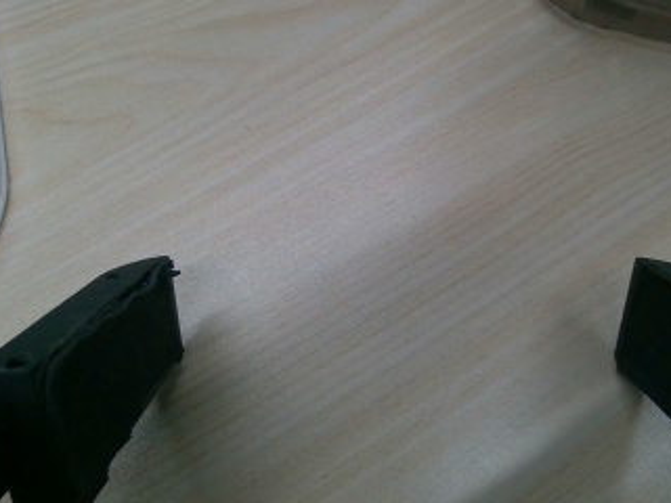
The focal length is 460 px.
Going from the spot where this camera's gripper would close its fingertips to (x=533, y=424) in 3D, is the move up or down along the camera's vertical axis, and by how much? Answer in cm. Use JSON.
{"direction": "down", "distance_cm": 2.8}

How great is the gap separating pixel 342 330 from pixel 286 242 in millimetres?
26

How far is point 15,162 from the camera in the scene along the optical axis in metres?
0.126

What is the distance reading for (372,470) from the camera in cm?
8.9

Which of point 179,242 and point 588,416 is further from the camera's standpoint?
point 179,242

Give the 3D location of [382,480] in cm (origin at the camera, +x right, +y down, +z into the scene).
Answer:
(0.9, 4.5, 8.8)

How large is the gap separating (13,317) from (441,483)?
0.101 m

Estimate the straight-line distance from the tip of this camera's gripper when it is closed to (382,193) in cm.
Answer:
2.3

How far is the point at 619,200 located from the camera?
0.371 ft

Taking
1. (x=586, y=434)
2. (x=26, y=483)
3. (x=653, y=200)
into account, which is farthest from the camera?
(x=653, y=200)

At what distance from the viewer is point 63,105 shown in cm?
13.4

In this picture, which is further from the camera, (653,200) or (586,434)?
(653,200)

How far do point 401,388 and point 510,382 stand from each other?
2.3 centimetres

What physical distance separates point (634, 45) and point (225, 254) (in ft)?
0.455

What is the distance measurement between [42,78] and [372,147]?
10.1 cm

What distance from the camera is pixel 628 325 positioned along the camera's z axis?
0.081m

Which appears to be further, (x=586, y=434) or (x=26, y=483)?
(x=586, y=434)

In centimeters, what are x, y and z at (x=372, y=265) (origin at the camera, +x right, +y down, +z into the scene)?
(0.9, 0.3, 10.8)

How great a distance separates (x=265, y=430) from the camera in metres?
0.094

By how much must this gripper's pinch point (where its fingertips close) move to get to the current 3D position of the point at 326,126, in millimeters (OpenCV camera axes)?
(-17, -42, 14)

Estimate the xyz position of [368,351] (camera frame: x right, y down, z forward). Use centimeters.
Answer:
(0.7, 2.2, 10.0)

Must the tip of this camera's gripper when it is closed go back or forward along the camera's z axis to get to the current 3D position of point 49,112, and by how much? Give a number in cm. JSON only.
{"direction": "forward", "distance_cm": 2.0}

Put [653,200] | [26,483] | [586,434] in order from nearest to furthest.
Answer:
[26,483], [586,434], [653,200]

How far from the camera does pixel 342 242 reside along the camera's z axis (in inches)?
4.39

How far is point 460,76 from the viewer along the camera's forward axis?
13.3cm

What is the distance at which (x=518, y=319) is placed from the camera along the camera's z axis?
10.1 centimetres

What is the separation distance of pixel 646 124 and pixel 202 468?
0.467ft
